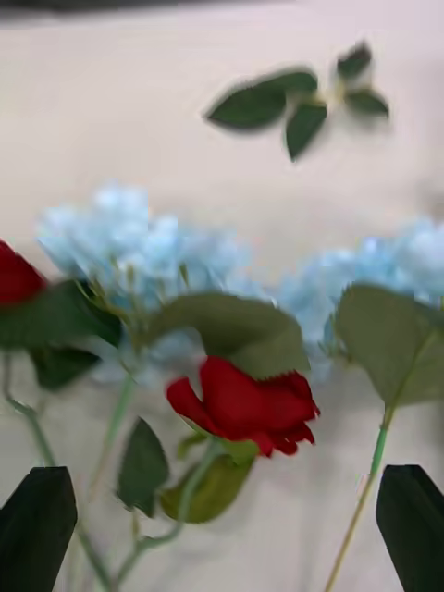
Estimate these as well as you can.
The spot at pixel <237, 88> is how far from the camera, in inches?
14 inches.
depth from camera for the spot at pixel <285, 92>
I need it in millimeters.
331 millimeters.
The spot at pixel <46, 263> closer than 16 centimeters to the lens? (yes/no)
No.
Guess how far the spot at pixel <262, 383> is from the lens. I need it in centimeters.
21 centimeters.
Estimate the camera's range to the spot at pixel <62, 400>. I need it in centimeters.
30 centimeters.
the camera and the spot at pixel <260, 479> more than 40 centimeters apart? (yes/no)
No.
